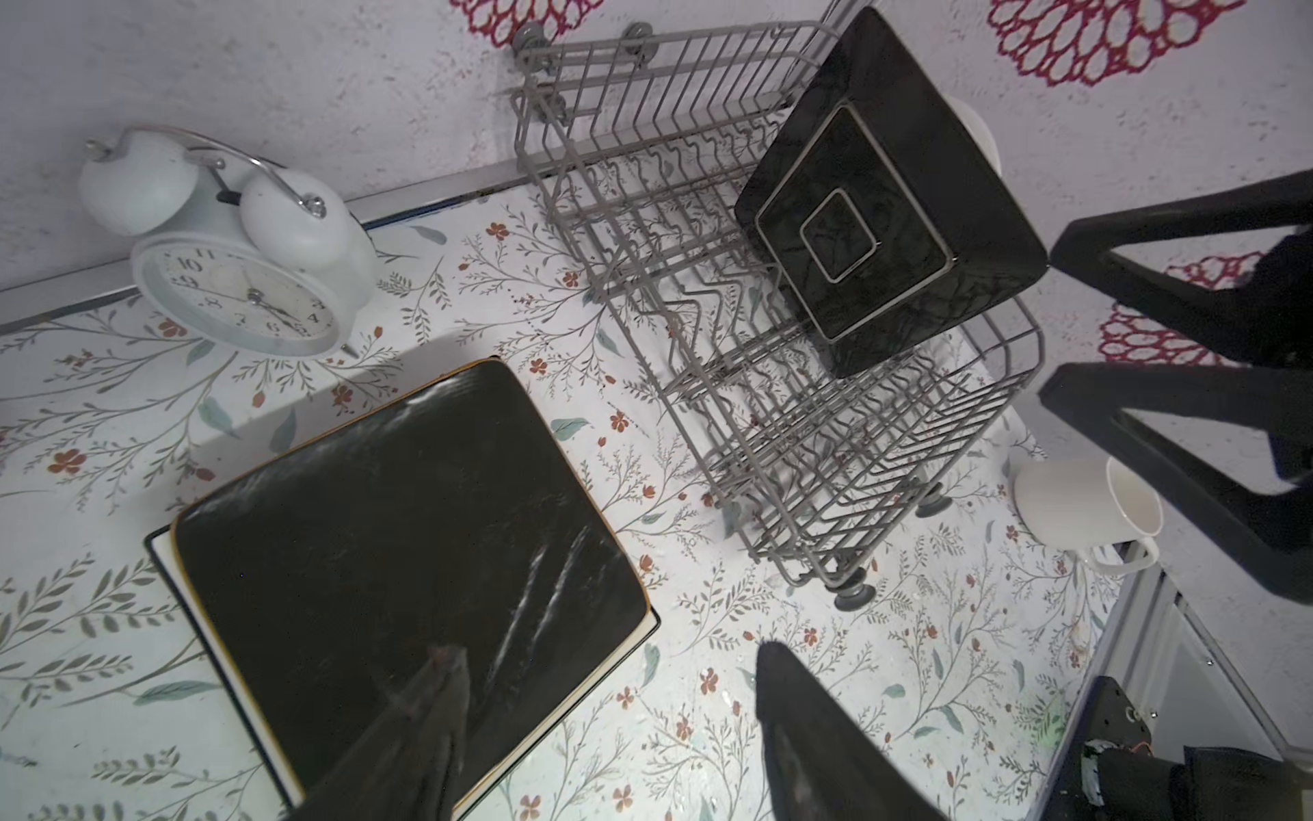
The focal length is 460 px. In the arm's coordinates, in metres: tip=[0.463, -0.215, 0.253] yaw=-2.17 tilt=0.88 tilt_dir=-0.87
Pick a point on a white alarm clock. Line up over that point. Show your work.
White alarm clock: at (241, 284)
Where the gripper would land: (505, 625)
Gap right in the image ≈ -0.166 m
Gap up in the image ≈ 0.174 m
Image right, in the arm's axes = (cos(yaw), sin(yaw)) = (cos(-2.17), sin(-2.17)) = (-0.564, -0.826)
Image up, in the arm's axes = (-sin(yaw), cos(yaw)) = (0.826, -0.564)
Move = gap right × image right + gap up × image up = -0.166 × (-0.564, -0.826) + 0.174 × (0.826, -0.564) = (0.237, 0.039) m
New position = tip + move = (0.463, -0.215) + (0.237, 0.039) = (0.700, -0.176) m
Length of the move = √(0.237² + 0.039²) = 0.240 m
Lined up already (within 0.02 m)? 0.240 ≥ 0.02, so no
